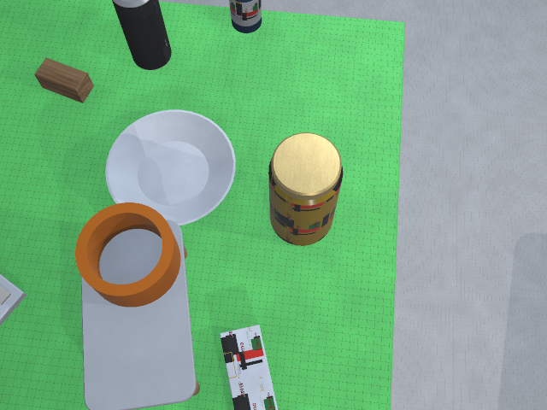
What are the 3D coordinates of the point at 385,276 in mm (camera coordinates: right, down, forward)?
(131, 84, 732)

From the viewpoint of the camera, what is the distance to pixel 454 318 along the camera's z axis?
5.030 ft

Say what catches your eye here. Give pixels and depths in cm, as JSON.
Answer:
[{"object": "block", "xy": [64, 80], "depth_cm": 79.8}, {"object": "jar", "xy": [303, 188], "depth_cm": 60.9}]

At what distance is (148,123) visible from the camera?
0.789 meters

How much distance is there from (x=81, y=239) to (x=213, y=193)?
184 mm

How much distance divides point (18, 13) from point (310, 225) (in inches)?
21.14

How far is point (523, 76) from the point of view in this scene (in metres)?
1.798

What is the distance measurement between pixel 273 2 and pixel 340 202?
1295 mm

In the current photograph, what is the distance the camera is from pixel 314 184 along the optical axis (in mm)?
610

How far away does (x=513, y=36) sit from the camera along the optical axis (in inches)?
72.90

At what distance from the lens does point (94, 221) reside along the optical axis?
2.088ft

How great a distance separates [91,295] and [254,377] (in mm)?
192

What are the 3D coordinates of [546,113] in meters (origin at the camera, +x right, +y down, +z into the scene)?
(0.768, -0.258, 1.751)

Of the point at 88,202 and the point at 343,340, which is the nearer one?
the point at 343,340

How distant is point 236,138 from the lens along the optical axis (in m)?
0.802

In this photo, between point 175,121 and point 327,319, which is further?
point 175,121

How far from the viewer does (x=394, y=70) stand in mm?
840
